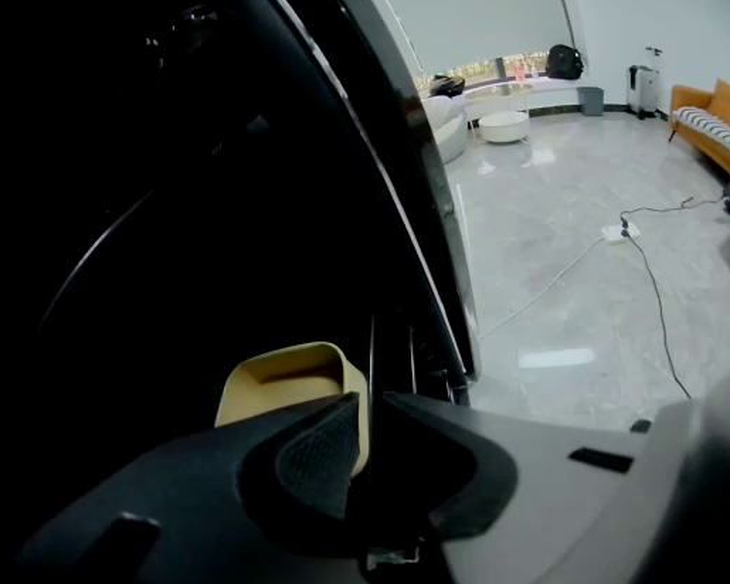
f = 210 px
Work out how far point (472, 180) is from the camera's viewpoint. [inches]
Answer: 55.0 inches.
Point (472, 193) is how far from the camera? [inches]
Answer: 51.9 inches.
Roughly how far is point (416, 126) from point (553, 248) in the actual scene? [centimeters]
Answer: 111.1 centimeters.
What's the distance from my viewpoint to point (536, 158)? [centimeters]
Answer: 121.6 centimeters.
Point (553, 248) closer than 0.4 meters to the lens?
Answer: Nope.
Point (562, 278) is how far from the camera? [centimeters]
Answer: 74.4 centimeters.
